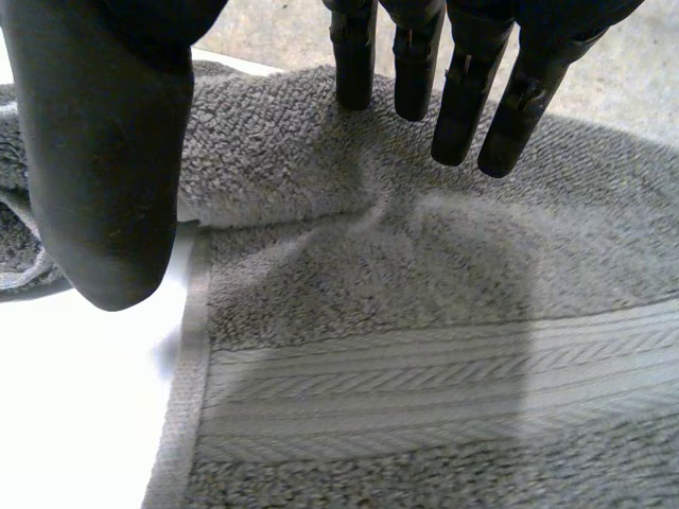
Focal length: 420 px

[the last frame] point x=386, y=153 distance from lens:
19 cm
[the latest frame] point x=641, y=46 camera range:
53 cm
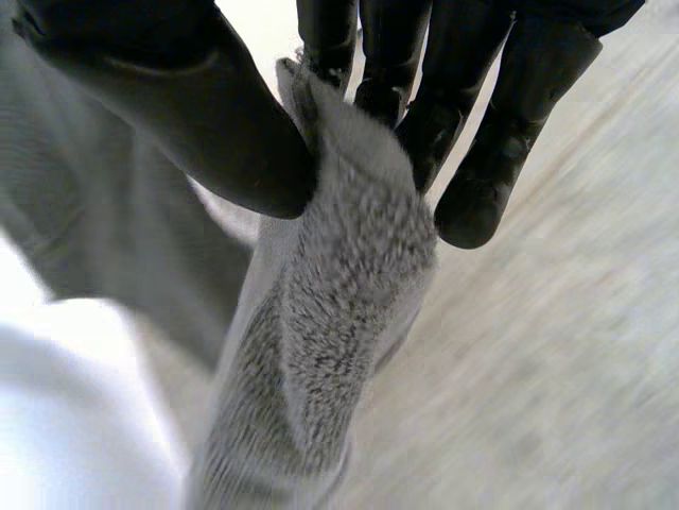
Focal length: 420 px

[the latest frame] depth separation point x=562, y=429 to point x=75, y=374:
17 cm
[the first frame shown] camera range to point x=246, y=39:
76 cm
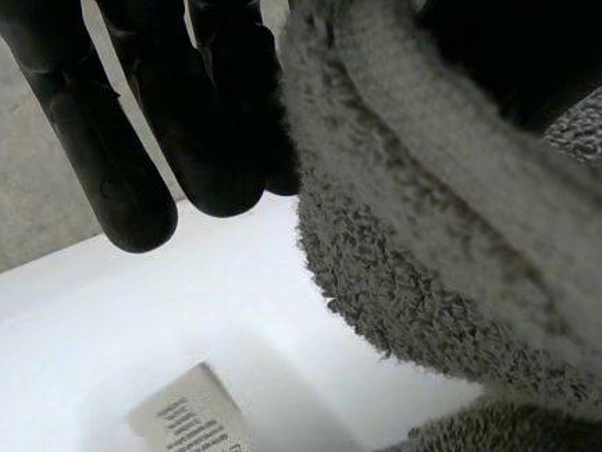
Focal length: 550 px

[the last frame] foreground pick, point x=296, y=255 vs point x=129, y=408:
point x=129, y=408
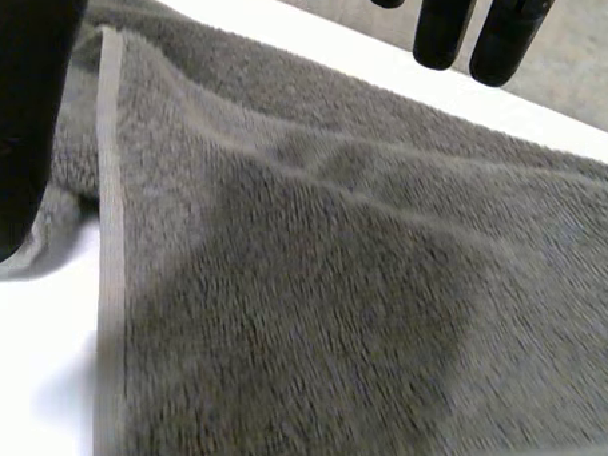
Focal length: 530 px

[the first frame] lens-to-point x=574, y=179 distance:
18 cm
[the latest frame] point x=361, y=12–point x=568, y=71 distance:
26 cm
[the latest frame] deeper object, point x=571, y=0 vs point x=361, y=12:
point x=361, y=12
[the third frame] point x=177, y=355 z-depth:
35 cm
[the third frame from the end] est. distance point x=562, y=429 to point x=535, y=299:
16 cm
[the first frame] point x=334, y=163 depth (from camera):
18 cm
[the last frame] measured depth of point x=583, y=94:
60 cm
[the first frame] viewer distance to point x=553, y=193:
18 cm
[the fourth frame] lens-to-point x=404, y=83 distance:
58 cm
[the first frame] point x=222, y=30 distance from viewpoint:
77 cm
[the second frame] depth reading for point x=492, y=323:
56 cm
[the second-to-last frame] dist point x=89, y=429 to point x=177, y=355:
7 cm
